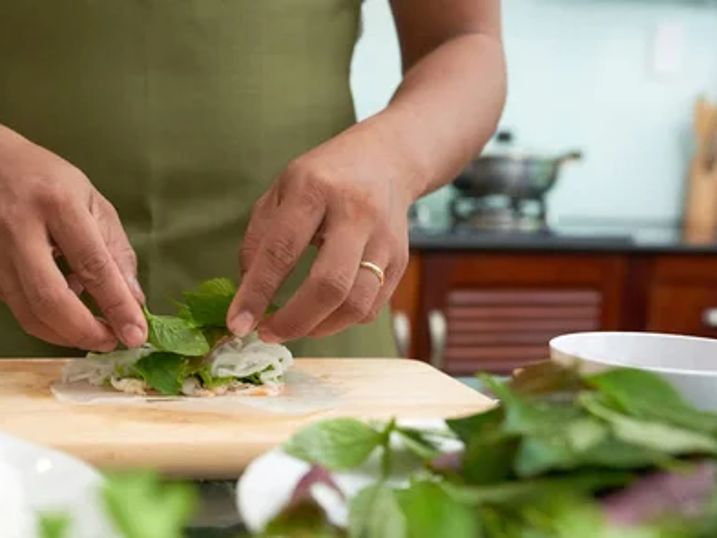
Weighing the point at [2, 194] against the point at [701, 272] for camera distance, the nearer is the point at [2, 194].
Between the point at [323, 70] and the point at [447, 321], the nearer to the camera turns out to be the point at [323, 70].
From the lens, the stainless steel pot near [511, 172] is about 3.02 m away.
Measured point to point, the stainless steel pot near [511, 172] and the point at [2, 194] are 1.60 m apart.
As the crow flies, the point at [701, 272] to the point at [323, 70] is 1.19 m.
